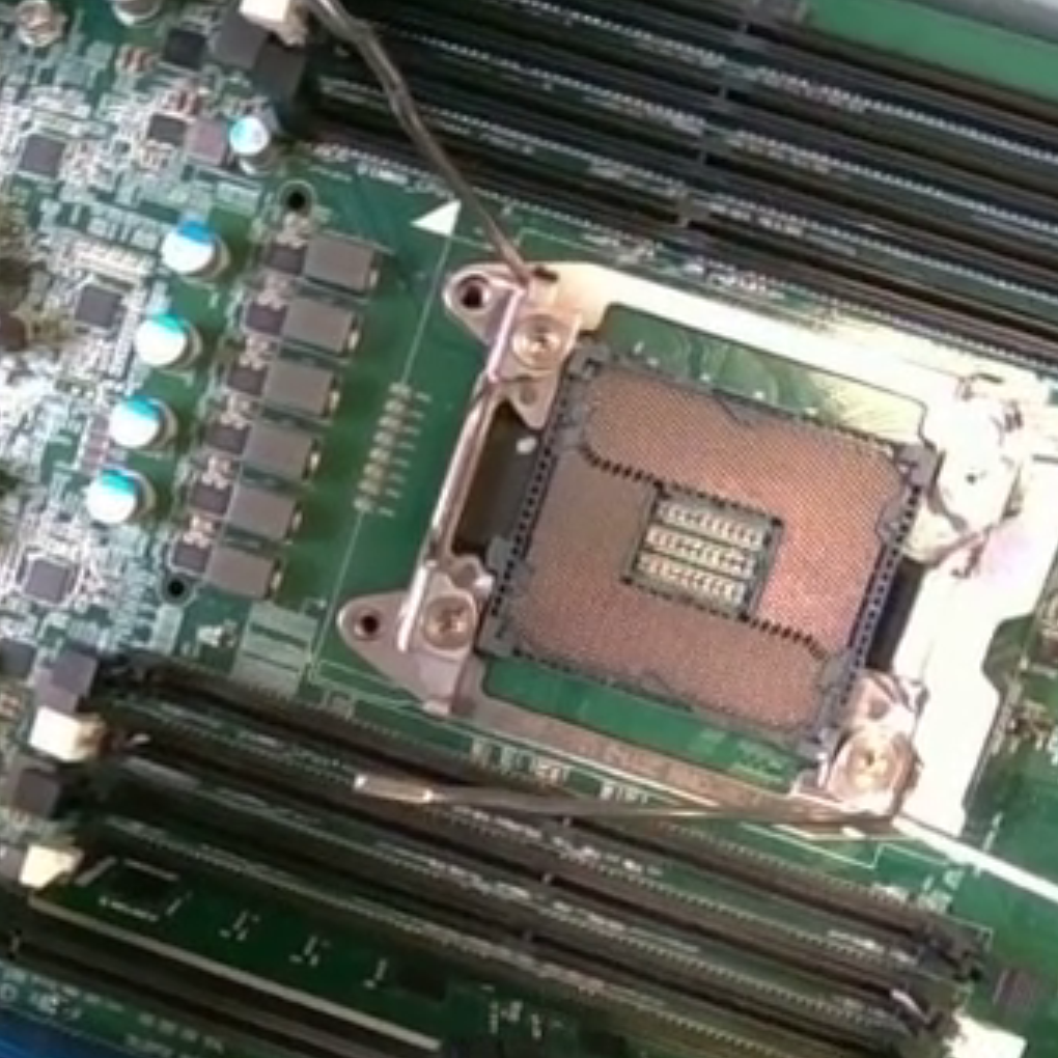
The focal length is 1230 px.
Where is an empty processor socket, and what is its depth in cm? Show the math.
Location: (692, 543)
Opposite edges: (523, 496), (883, 606)
Apparent span = √((883 - 523)² + (606 - 496)²) = 376 px
True span ≈ 5.9 cm
Depth = focal length · true span / apparent span = 1230 · 5.9 / 376 = 19.3 cm
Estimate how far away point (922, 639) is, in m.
0.189
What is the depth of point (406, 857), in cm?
20.3
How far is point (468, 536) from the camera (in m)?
0.200
